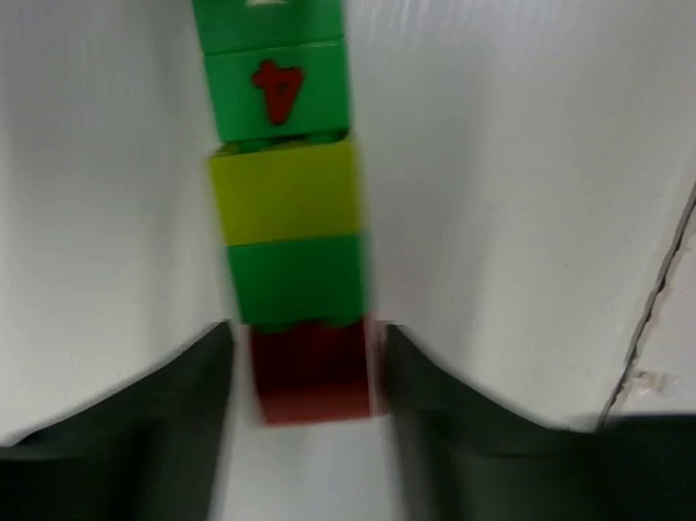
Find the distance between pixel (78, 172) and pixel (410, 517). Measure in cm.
14.0
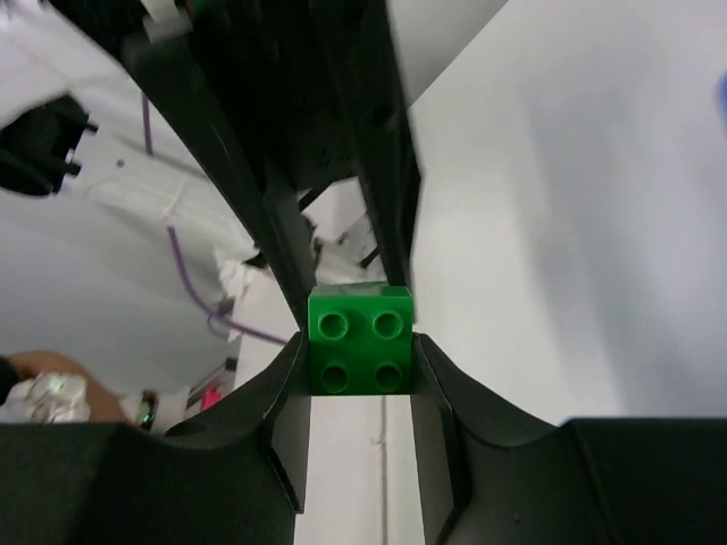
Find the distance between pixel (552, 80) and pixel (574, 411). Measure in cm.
31.4
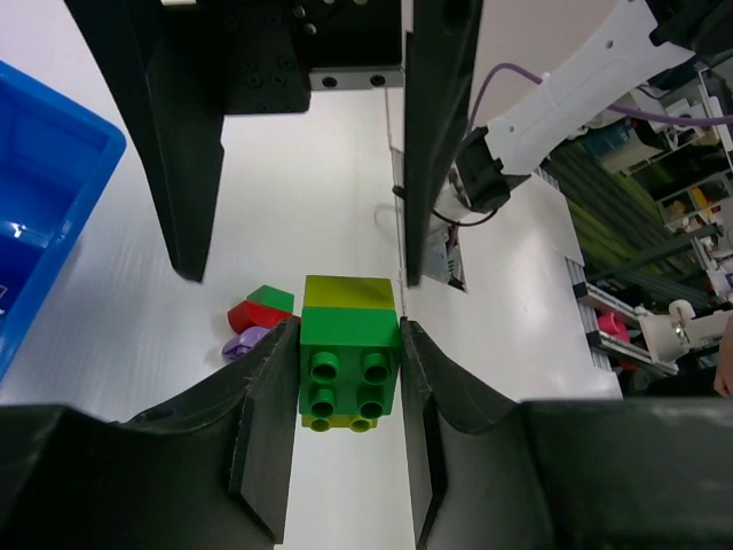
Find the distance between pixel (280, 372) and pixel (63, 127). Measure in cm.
27.3
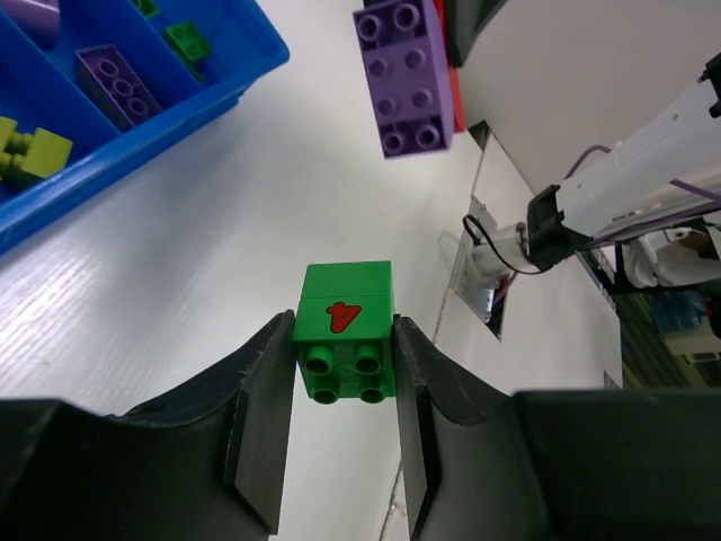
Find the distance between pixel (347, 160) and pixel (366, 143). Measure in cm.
5.4
